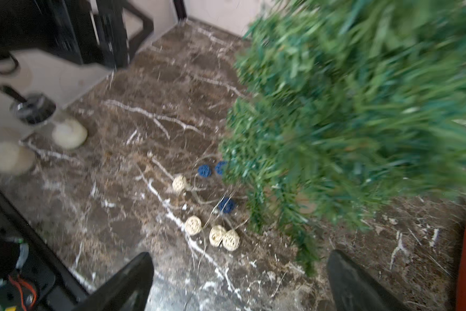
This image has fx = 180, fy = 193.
how far forward along the approach axis is the blue ball at 204,170 relative to the finger tips
(Unit: cm) A rough figure will do.
=> About 28cm, forward only.
Gripper needs to go left or right to reach the blue ball at 204,170?
=> Pretty sure it's left.
